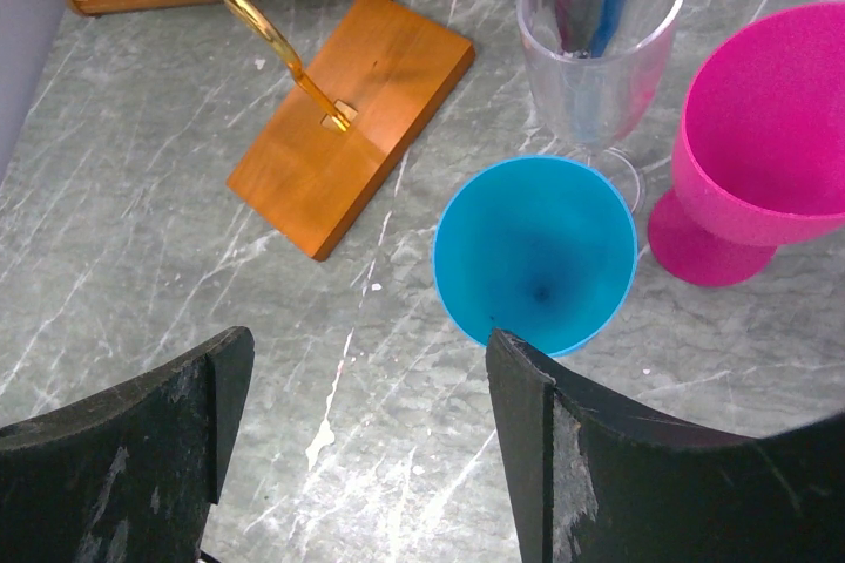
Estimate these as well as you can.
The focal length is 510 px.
Operator: Which direction, right or left, gets the blue cup at 535,239 over to the pink cup at 775,153?
Robot: right
Operator: The blue cup at 535,239 won't move. To reach it, does the pink cup at 775,153 go up or down in the image?
Robot: down
Operator: Picture the gripper moving 5.4 cm forward the way it points: would its fingertips end up past the pink cup at 775,153? (yes/no)
Robot: no
